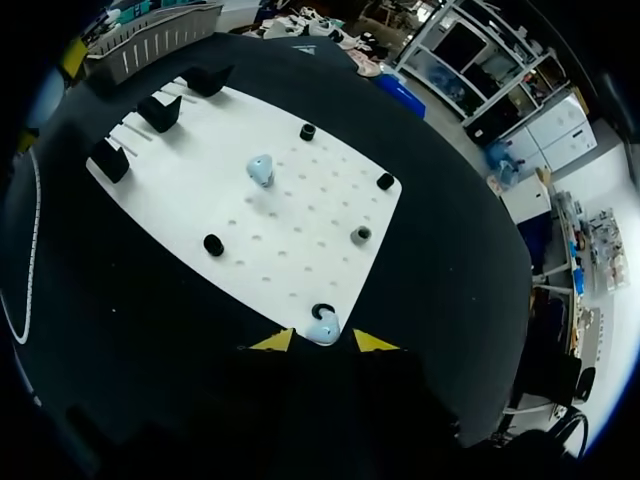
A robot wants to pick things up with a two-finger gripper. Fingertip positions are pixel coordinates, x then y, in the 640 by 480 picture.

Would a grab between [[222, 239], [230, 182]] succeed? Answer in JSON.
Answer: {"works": false, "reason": "slips"}

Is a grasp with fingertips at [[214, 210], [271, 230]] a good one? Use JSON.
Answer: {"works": false, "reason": "misses"}

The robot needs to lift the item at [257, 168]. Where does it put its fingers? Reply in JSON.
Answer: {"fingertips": [[233, 176], [286, 195]]}

